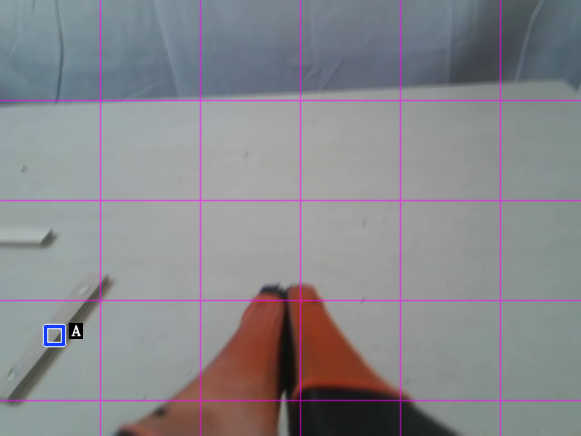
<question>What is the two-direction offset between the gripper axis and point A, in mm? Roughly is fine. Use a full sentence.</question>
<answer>Lining up the fingers on point A means moving them 169 millimeters to the left and 137 millimeters down.</answer>
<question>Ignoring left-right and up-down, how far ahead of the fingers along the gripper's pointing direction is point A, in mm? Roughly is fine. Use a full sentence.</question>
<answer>Moving straight along its axis, the tool tip reaches the level of point A after 175 millimeters.</answer>
